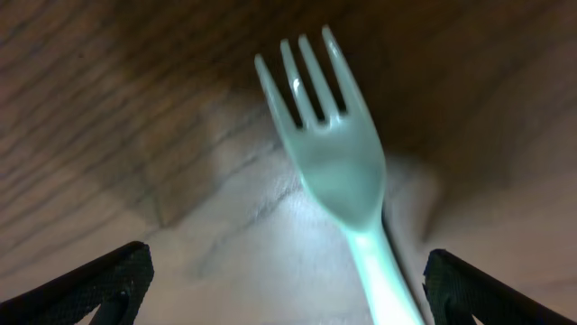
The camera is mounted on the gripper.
Query: Is the gripper more to the left than the fork near (334, 148) is?
Result: yes
Query: depth of the fork near (334, 148)
Result: around 3.3 in
Query: To line the tool tip up with the fork near (334, 148), do you move up or down in the image?
Result: up
